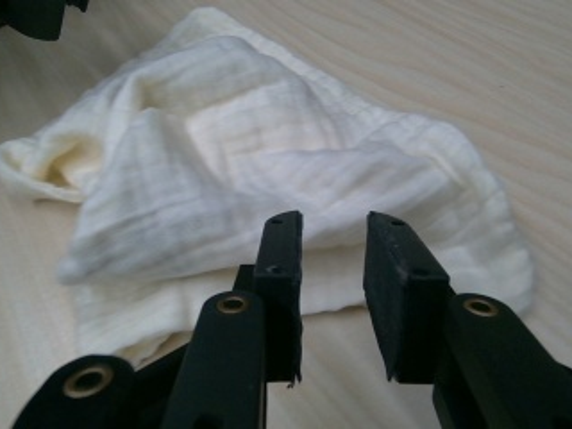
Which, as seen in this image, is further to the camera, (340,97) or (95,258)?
(340,97)

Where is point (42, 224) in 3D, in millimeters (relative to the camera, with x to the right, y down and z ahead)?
(-119, 5, 192)

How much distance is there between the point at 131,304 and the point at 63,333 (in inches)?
2.15

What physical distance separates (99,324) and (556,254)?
0.561ft

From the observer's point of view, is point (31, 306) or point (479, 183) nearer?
point (479, 183)

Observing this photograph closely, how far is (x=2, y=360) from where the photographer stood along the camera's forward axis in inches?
6.20

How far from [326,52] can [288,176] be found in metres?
0.118

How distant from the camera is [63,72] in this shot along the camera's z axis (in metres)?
0.257

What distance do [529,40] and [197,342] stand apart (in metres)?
0.248

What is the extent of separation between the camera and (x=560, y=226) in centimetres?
15.6

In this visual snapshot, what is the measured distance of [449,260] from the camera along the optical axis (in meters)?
0.136

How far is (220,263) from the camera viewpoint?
127 millimetres

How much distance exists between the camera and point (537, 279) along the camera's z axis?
0.479ft

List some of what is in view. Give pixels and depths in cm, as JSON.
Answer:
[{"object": "cloth", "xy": [274, 170], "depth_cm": 15.6}]

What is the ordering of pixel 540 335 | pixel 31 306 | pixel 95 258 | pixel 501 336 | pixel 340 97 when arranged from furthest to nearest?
pixel 340 97 → pixel 31 306 → pixel 540 335 → pixel 95 258 → pixel 501 336

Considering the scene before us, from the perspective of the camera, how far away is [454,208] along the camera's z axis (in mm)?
135

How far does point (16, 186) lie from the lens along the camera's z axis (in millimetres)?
194

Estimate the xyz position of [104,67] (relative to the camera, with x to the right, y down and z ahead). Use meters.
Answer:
(-0.117, -0.096, 0.253)
